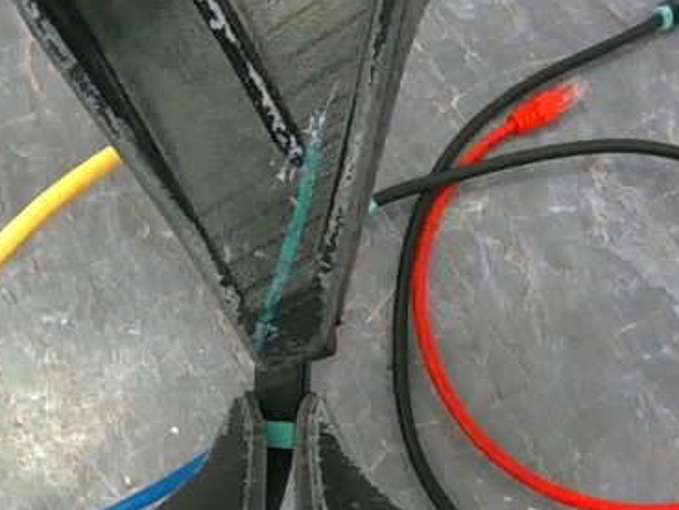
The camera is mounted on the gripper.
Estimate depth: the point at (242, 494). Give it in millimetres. The camera is 94 millimetres from the point at (242, 494).
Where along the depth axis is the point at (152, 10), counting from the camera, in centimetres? 12.7 centimetres or so.
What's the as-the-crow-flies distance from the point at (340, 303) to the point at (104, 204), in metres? Around 0.234 metres.
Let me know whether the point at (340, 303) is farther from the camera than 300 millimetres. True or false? False.
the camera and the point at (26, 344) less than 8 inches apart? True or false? False.
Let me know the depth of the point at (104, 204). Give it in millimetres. The depth is 343 millimetres.
